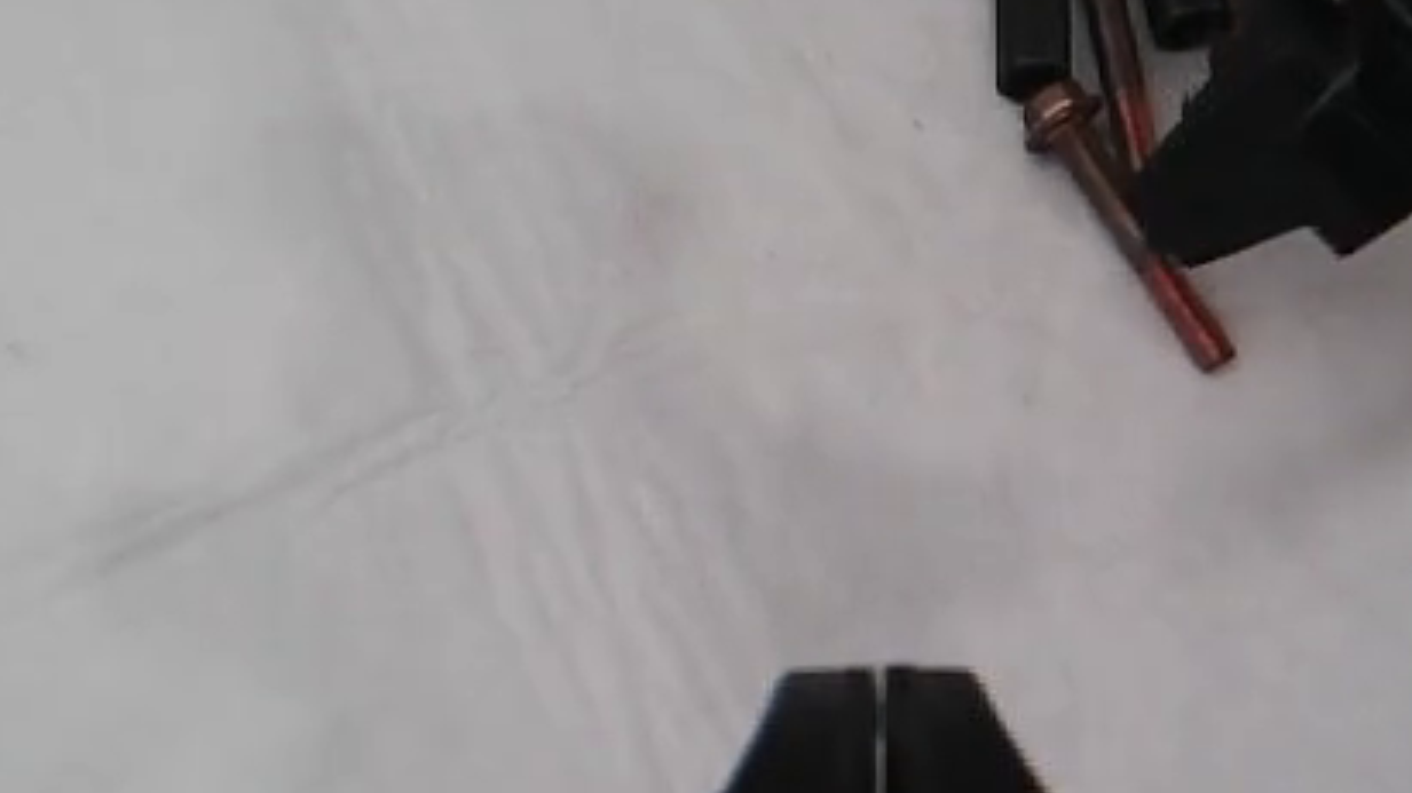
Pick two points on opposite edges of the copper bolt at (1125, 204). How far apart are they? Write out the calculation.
Actual size ≈ 7.2 cm
Edge pixels: (1040, 92), (1235, 350)
Size in pixels = sqrt((1235 - 1040)^2 + (350 - 92)^2) = 323 px
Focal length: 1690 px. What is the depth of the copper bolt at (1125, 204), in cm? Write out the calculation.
Depth = focal length * actual size / size in pixels = 1690 * 7.2 / 323 = 37.7 cm
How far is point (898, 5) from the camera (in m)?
0.401
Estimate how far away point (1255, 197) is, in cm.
30.2
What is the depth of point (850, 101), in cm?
39.0
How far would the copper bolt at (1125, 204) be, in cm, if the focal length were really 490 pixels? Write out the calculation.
Depth = focal length * actual size / size in pixels = 490 * 7.2 / 323 = 10.9 cm
